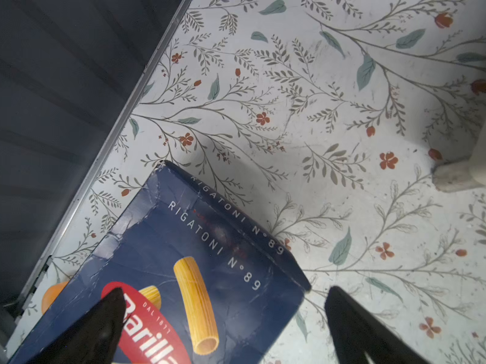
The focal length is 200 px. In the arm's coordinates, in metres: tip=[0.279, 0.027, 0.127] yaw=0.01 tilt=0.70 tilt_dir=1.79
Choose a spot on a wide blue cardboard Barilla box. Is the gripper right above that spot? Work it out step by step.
Wide blue cardboard Barilla box: pixel (211, 281)
Going straight down, the gripper lands at: (237, 274)
Offset right in the image ≈ -0.018 m
Offset up in the image ≈ -0.005 m
Image right, in the arm's axes = (cos(yaw), sin(yaw)) = (cos(0.01), sin(0.01)) = (1.000, 0.010)
Image up, in the arm's axes = (-sin(yaw), cos(yaw)) = (-0.010, 1.000)
Move = offset right × image right + offset up × image up = -0.018 × (1.000, 0.010) + (-0.005) × (-0.010, 1.000) = (-0.018, -0.005) m
Goal = tip + move = (0.279, 0.027) + (-0.018, -0.005) = (0.261, 0.022) m
Length of the move = √((-0.018)² + (-0.005)²) = 0.019 m
Lined up (within 0.02 m)? 0.019 < 0.02, so yes
